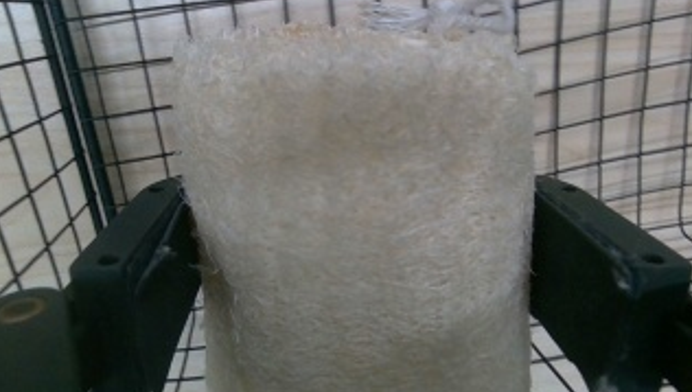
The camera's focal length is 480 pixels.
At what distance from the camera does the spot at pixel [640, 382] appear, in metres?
0.073 m
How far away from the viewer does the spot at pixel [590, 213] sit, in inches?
3.3 in
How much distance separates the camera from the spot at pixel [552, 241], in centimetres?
8.6 cm
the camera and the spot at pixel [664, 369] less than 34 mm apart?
no
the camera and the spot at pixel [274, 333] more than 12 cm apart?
no
